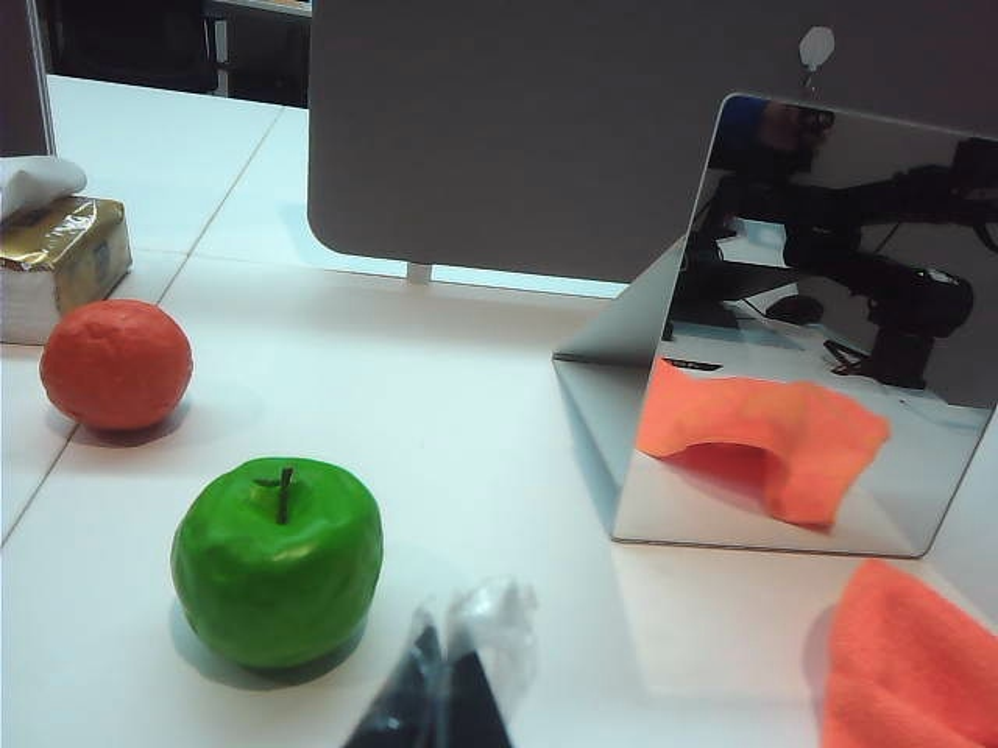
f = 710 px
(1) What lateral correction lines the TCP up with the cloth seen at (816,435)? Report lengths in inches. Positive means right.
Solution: 6.5
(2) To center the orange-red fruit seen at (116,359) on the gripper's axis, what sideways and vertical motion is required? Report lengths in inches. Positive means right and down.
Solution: -7.7, 3.6
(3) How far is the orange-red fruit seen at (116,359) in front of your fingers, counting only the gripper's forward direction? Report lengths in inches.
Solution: 10.1
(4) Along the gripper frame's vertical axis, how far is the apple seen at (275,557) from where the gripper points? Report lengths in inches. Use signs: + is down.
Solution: 4.0
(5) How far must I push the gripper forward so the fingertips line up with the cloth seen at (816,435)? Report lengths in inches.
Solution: 9.6
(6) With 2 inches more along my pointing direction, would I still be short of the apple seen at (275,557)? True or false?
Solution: True.
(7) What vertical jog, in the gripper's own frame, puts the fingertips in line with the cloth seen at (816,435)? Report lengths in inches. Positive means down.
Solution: 5.0
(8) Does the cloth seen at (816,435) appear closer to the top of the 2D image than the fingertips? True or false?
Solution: True.
